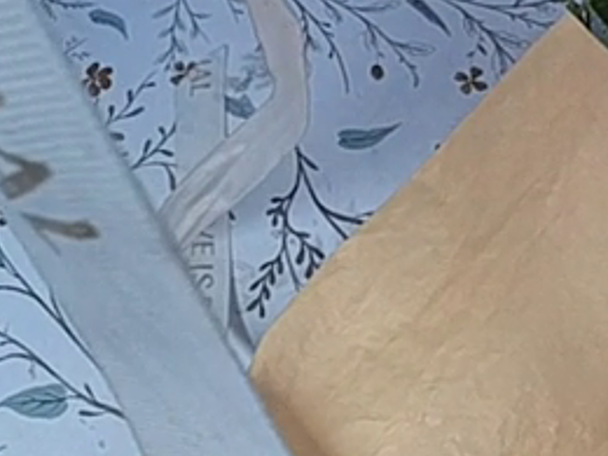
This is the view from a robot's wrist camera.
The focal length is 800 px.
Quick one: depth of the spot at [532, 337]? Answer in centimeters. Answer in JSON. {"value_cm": 20.0}
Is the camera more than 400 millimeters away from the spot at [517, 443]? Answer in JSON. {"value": false}
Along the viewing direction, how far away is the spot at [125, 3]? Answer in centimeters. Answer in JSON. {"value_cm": 39.3}
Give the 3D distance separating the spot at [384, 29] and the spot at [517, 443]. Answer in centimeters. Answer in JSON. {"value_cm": 22.4}
